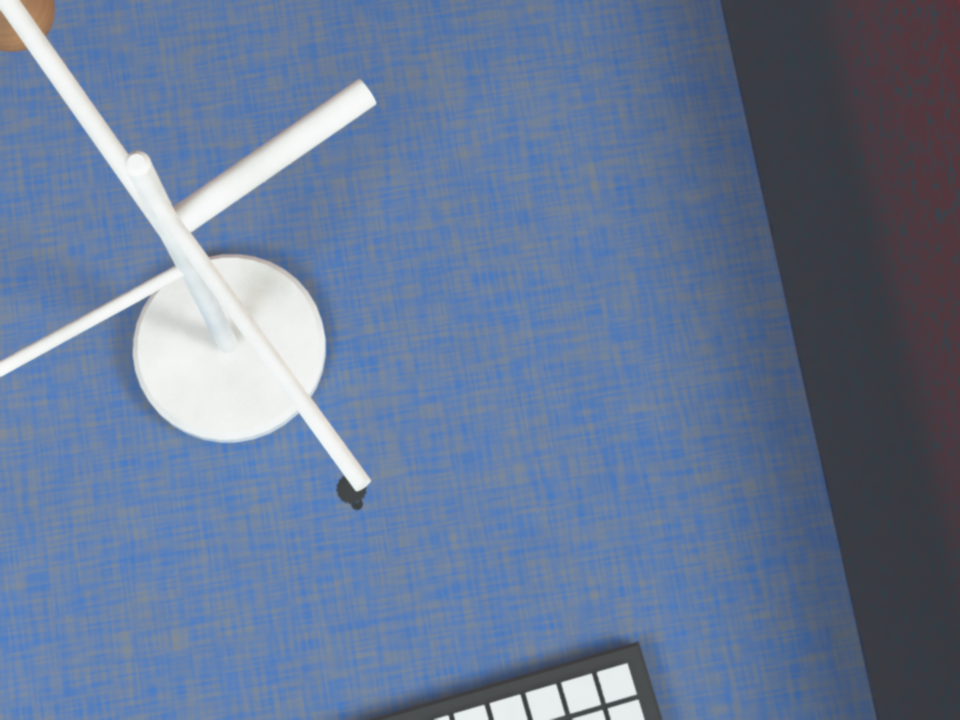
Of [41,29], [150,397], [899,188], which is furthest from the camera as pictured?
[899,188]

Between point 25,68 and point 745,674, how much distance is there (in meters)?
0.52

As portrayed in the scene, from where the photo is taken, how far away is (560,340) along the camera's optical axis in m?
1.03

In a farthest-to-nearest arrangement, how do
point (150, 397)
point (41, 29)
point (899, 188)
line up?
point (899, 188) > point (150, 397) > point (41, 29)

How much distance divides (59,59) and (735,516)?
42.1 centimetres

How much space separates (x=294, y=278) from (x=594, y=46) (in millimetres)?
216

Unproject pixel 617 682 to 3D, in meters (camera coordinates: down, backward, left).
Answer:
(0.164, -0.972, -0.070)

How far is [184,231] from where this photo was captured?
2.551ft

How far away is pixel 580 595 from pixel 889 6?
36.3 cm

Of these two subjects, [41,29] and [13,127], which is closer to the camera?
[41,29]

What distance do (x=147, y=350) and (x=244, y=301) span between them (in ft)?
0.19

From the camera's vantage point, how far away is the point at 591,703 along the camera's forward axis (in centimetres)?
97.0

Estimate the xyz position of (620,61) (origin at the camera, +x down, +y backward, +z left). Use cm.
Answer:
(-16.8, -107.3, -7.9)

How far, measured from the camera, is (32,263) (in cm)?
104.4

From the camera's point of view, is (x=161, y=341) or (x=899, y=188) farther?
(x=899, y=188)

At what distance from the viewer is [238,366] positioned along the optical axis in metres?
1.02

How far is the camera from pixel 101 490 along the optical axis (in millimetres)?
1013

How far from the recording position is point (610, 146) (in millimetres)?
1061

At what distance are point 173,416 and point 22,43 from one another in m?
0.23

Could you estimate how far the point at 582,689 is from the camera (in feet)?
3.19

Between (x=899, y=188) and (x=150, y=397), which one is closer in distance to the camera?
(x=150, y=397)

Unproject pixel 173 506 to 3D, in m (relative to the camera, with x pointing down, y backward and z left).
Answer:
(0.078, -1.011, 0.162)

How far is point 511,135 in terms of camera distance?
1.06m
